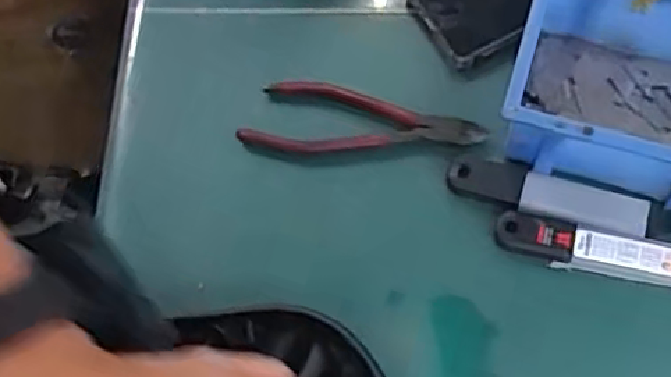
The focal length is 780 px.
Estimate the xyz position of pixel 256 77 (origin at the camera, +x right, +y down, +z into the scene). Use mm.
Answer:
(-54, -78, 552)

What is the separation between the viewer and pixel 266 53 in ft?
1.83

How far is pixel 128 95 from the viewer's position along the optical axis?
0.56m

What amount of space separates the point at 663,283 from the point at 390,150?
19.3cm

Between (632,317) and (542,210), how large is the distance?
86 mm

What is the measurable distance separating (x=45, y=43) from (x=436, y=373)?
64.7 cm

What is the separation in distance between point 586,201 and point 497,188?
0.189ft

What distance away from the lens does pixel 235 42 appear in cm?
56.5

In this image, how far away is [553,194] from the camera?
0.50 m

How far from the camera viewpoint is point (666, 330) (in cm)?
46.2

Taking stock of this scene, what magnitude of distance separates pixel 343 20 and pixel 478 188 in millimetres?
164

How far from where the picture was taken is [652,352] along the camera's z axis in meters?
0.46

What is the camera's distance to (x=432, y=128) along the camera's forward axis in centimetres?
52.3

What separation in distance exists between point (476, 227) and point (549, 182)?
2.18 inches

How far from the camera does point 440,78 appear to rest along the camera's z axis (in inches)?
21.31

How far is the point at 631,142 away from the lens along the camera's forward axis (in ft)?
1.42

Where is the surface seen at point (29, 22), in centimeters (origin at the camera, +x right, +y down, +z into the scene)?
(-33.3, -18.1, 88.7)

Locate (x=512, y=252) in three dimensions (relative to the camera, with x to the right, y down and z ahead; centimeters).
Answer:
(11.4, 4.1, 49.1)
